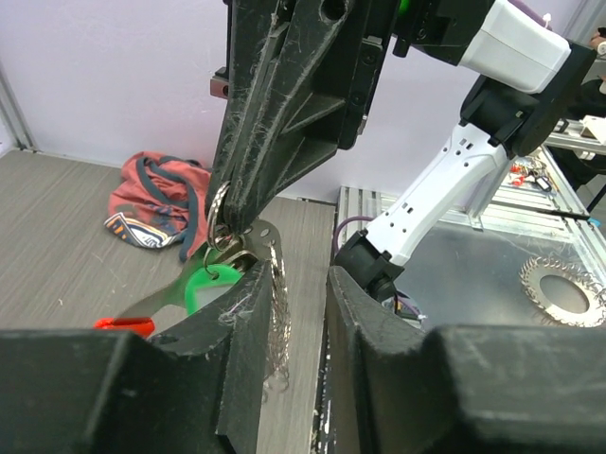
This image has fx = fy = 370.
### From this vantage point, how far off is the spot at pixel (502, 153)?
0.44 m

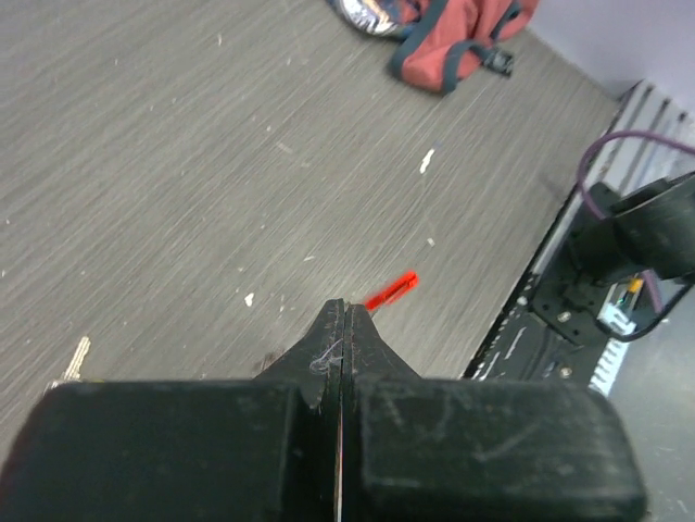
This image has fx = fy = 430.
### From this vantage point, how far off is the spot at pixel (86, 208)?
0.35 m

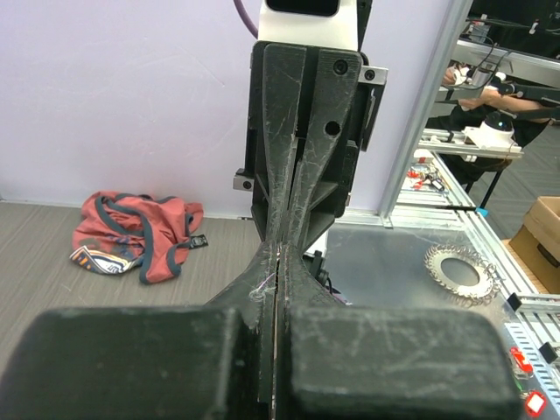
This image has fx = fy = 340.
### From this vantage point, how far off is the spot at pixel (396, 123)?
0.76 m

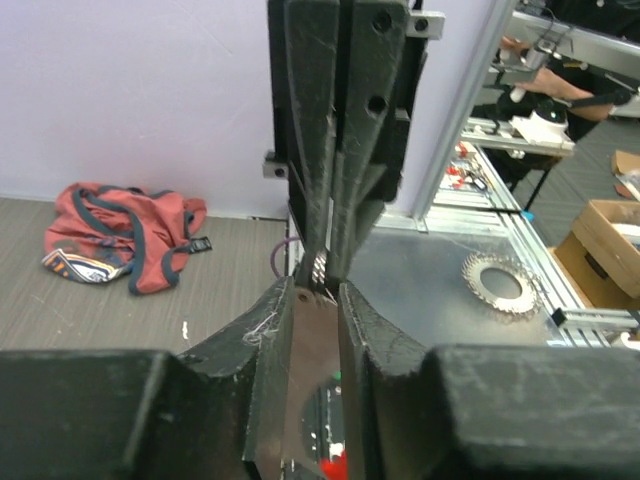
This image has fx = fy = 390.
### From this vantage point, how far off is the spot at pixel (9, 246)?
0.67 m

